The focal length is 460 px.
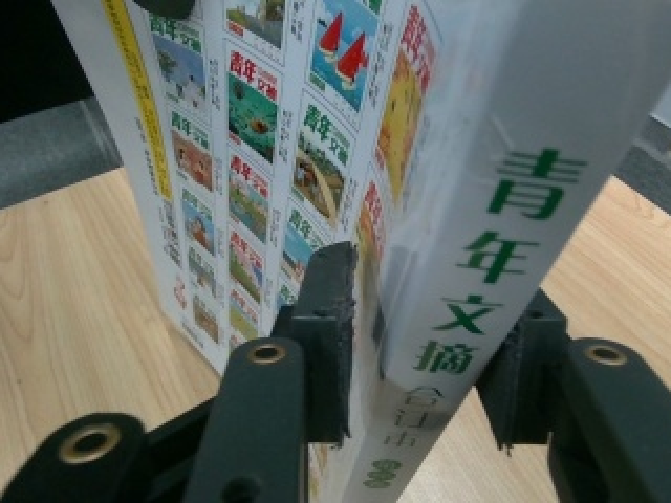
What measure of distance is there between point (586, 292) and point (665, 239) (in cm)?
9.8

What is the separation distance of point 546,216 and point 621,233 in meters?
0.370

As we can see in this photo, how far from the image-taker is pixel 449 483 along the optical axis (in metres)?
0.250

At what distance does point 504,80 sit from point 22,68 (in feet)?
4.955

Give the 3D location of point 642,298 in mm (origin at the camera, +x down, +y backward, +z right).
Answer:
(35, -319, 227)

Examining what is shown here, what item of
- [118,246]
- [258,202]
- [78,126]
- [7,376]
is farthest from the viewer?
[78,126]

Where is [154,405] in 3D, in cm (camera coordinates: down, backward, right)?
(9.4, -28.4, -11.0)

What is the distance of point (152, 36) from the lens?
0.164 metres

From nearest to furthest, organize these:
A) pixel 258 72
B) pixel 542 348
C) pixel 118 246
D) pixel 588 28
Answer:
pixel 588 28 < pixel 542 348 < pixel 258 72 < pixel 118 246

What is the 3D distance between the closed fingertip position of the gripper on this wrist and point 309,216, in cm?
4.4

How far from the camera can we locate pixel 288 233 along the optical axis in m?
0.156

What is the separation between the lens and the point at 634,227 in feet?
1.183

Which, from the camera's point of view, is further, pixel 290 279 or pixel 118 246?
pixel 118 246

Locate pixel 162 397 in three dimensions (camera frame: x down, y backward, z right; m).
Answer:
(0.090, -0.287, -0.106)

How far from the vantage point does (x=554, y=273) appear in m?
0.334

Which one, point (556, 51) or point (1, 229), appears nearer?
point (556, 51)

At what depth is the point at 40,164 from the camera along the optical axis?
134.0cm

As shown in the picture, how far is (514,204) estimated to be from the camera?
0.168 ft

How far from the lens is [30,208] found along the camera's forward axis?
0.387 metres

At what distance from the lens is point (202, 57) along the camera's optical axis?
0.491ft

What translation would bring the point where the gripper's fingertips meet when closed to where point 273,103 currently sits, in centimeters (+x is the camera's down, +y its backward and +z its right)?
(-5.0, -2.4, -3.5)

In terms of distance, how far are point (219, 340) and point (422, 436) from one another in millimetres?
190

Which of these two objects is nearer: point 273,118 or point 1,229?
point 273,118

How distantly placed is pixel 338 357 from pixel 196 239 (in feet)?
0.523

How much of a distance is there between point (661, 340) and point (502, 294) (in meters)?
0.317

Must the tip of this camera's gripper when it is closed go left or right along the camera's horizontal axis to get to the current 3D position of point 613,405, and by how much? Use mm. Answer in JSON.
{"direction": "right", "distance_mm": 18}

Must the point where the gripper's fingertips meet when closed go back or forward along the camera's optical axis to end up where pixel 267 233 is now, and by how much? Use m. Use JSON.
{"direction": "forward", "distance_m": 0.055}
